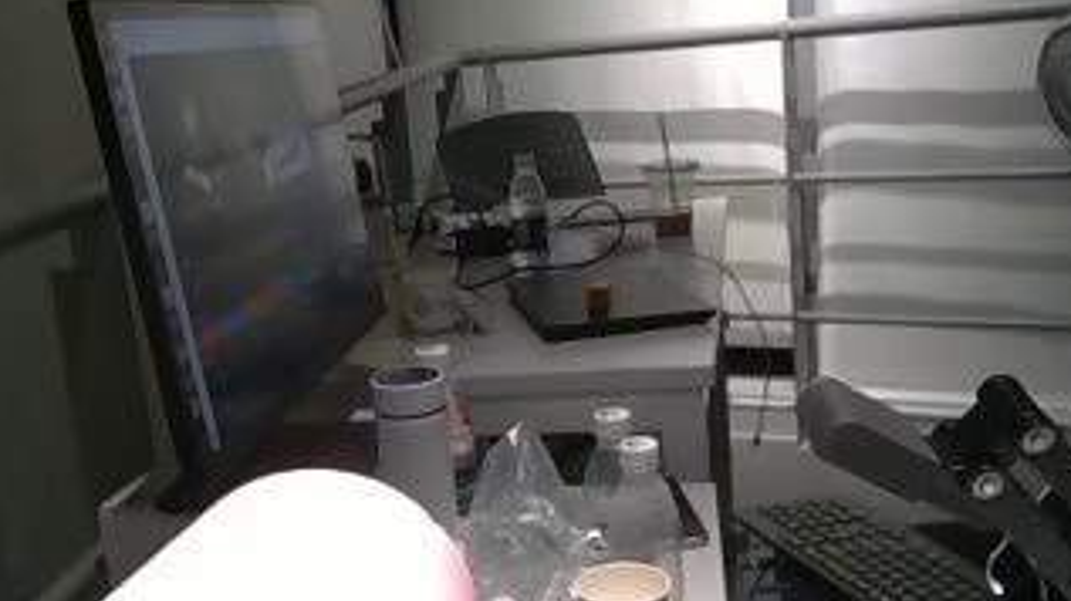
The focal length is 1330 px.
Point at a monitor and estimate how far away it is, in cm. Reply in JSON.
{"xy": [234, 238], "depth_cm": 108.6}
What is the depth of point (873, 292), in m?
2.995
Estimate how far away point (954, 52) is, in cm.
278.8
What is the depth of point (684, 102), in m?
3.015
